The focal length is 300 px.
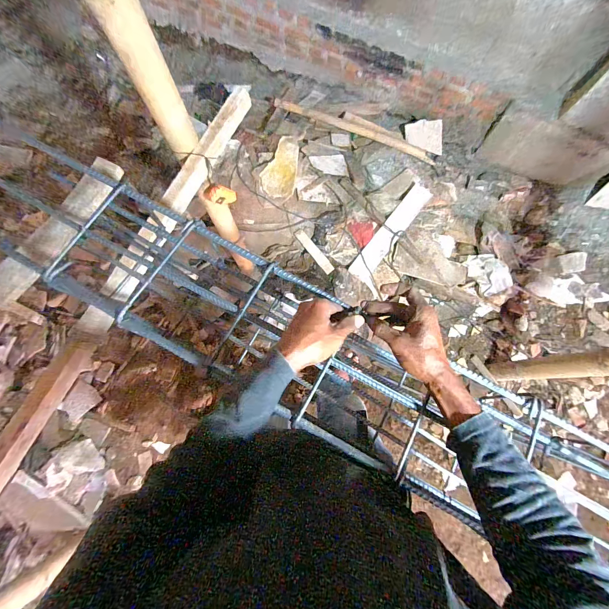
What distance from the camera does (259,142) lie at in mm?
1468

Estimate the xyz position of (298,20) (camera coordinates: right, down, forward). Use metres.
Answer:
(-0.031, -1.530, 1.595)

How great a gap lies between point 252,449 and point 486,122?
6.391 ft

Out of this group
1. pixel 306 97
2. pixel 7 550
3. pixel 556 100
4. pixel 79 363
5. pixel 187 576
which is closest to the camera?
pixel 187 576

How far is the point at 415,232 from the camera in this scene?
1.484m

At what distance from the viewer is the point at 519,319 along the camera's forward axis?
138.0cm

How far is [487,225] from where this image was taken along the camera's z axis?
1519 millimetres

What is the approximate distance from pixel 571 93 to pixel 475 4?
58.6cm

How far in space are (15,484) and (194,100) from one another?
223.1 centimetres

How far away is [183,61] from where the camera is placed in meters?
1.912

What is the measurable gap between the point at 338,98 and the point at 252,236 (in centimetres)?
105.7

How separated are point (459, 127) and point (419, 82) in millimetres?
317

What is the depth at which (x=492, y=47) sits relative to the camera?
138.2cm

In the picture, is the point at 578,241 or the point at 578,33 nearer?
the point at 578,33

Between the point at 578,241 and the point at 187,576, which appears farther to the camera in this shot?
the point at 578,241

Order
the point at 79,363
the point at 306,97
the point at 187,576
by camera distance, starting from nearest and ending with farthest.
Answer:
the point at 187,576
the point at 79,363
the point at 306,97

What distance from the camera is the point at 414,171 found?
1555 mm

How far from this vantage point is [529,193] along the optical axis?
156.6 centimetres

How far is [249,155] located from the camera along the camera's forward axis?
145.0 cm

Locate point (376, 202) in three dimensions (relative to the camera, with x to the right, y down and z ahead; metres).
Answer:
(0.361, -0.505, 1.461)

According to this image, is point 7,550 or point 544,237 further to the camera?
point 544,237

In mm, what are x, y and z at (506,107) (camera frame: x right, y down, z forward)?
(1028, -1000, 1485)

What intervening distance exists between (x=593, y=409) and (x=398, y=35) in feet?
6.420
